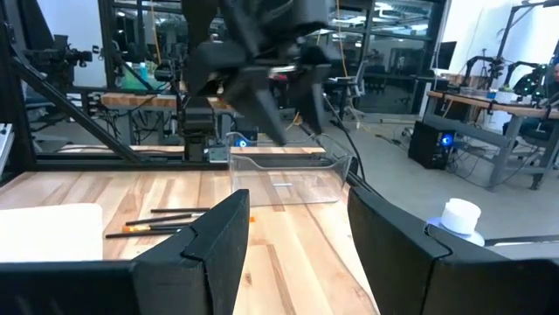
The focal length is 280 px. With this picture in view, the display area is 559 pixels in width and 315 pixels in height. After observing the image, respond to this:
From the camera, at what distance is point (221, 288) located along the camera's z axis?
0.071 metres

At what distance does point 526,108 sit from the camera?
262.0cm

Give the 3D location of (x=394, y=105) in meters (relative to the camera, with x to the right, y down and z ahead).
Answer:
(1.993, -0.851, 4.862)

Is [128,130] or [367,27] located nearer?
[128,130]

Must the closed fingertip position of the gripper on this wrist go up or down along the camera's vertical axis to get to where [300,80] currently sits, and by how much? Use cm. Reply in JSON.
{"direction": "up", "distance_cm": 10.6}

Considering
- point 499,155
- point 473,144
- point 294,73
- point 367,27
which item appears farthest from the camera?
point 367,27

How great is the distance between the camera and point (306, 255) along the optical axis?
1.407 feet

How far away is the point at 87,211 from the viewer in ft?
1.218

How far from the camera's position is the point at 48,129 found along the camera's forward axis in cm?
280.0

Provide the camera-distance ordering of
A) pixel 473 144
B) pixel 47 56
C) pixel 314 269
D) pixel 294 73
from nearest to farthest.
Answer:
pixel 294 73 < pixel 314 269 < pixel 47 56 < pixel 473 144

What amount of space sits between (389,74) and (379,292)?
5.088 meters

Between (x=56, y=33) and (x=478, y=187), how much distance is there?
3.688m

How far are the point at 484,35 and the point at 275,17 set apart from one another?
4.285 metres

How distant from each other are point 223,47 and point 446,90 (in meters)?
3.868

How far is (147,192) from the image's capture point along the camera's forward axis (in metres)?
0.569

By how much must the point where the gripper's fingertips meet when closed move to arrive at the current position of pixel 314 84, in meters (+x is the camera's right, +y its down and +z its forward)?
(0.031, -0.099, 0.215)

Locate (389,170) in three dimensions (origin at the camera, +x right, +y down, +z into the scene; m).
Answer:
(1.243, 0.167, 3.179)

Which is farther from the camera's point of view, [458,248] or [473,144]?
[473,144]

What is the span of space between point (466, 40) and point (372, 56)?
1.337 m

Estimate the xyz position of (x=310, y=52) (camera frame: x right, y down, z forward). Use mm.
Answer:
(37, -118, 328)

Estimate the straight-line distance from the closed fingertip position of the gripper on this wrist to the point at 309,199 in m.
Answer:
0.482

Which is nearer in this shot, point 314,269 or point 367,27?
point 314,269

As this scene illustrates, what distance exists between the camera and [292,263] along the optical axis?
41.0 cm

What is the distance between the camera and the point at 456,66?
11.601 ft

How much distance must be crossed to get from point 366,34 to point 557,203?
312.7 cm

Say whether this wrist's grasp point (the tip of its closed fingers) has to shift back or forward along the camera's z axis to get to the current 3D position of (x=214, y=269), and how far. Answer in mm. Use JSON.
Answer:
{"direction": "back", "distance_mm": 44}

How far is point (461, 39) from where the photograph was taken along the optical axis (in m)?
3.583
